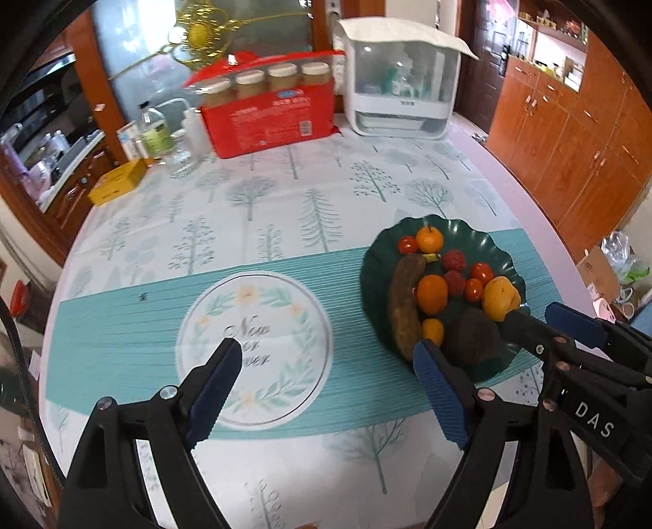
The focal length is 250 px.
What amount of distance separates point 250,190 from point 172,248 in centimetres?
17.6

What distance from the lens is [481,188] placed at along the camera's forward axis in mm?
420

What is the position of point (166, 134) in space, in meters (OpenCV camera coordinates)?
(-0.423, -0.378, 0.495)

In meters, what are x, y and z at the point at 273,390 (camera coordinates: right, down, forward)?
(-0.057, 0.127, 0.252)

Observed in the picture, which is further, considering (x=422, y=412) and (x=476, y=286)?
(x=476, y=286)

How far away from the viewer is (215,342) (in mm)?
283

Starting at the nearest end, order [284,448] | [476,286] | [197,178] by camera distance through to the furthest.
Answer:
[284,448]
[476,286]
[197,178]

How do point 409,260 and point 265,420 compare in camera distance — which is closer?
point 265,420

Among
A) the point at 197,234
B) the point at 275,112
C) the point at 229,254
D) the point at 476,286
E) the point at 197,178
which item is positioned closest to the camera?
the point at 476,286

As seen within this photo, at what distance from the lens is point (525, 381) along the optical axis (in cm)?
22.7

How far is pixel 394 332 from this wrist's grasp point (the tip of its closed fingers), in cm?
14.2

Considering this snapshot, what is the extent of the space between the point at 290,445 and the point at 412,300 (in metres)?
0.205

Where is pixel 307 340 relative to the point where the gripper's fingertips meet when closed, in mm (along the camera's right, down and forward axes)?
(-19, 40, 152)

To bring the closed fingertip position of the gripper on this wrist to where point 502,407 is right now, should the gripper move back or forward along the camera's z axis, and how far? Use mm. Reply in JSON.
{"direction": "back", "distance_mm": 70}

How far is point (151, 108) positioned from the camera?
42.0 centimetres

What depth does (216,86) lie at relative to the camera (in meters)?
0.348

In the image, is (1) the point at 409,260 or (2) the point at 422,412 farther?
(1) the point at 409,260

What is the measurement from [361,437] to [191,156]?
0.630m

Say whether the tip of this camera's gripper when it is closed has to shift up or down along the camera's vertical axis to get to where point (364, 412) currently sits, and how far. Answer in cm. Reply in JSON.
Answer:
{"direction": "down", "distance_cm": 11.1}

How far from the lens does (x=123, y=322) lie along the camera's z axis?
0.298m

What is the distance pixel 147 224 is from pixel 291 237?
31.7 centimetres

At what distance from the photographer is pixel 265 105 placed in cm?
41.0

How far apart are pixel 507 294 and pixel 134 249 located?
1.962 ft

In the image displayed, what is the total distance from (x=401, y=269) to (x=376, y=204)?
15.4 centimetres

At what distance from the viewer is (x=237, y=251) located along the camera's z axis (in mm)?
358

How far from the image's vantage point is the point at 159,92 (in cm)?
45.1

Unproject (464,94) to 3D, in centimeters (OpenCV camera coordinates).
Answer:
(171.9, -222.9, 210.2)
